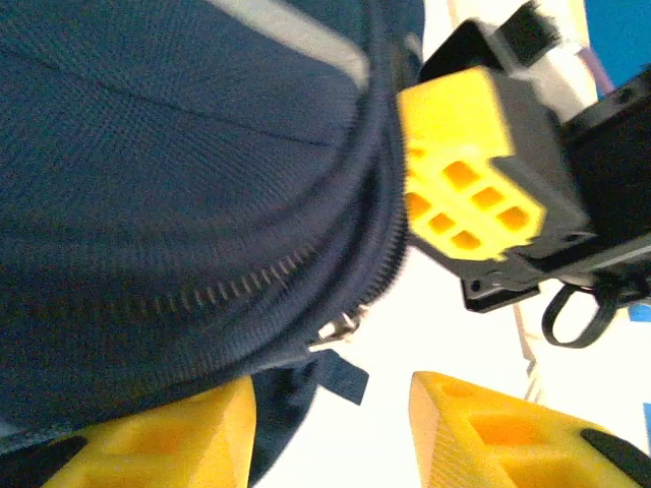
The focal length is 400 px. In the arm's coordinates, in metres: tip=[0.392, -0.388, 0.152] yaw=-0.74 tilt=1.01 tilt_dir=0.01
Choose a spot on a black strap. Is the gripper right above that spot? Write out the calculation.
Black strap: at (606, 292)
Going straight down, the gripper lands at: (113, 355)
Error right in the picture ≈ 0.116 m
Error up in the picture ≈ 0.024 m
Picture right, in the arm's axes = (cos(yaw), sin(yaw)) = (cos(-0.74), sin(-0.74)) = (0.738, -0.674)
Picture up, in the arm's axes = (-sin(yaw), cos(yaw)) = (0.674, 0.738)
Move = error right × picture right + error up × picture up = 0.116 × (0.738, -0.674) + 0.024 × (0.674, 0.738) = (0.102, -0.060) m
New position = tip + move = (0.392, -0.388) + (0.102, -0.060) = (0.494, -0.448) m
Distance to move = √(0.102² + (-0.060)²) = 0.118 m
Lined up (within 0.02 m)? 0.118 ≥ 0.02, so no
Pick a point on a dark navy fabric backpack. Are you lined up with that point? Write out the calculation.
Dark navy fabric backpack: at (136, 141)
Going straight down, the gripper lands at: (113, 355)
Error right in the picture ≈ -0.049 m (measured parallel to the ground, though from here the point appears right of the landing spot)
Error up in the picture ≈ 0.046 m
Picture right, in the arm's axes = (cos(yaw), sin(yaw)) = (cos(-0.74), sin(-0.74)) = (0.738, -0.674)
Picture up, in the arm's axes = (-sin(yaw), cos(yaw)) = (0.674, 0.738)
Move = error right × picture right + error up × picture up = -0.049 × (0.738, -0.674) + 0.046 × (0.674, 0.738) = (-0.005, 0.067) m
New position = tip + move = (0.392, -0.388) + (-0.005, 0.067) = (0.387, -0.321) m
Distance to move = √((-0.005)² + 0.067²) = 0.067 m
Lined up (within 0.02 m)? 0.067 ≥ 0.02, so no
